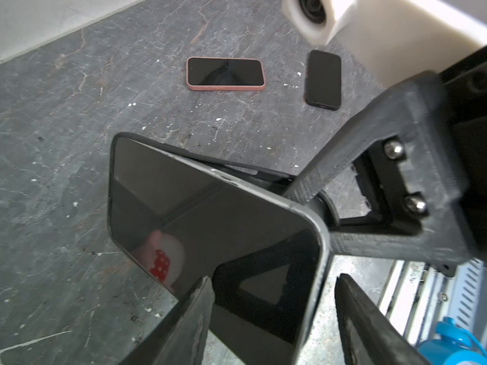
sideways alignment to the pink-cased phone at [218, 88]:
11 cm left
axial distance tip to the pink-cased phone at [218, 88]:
36 cm
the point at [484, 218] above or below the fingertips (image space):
above
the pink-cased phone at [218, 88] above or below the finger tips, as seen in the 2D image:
above
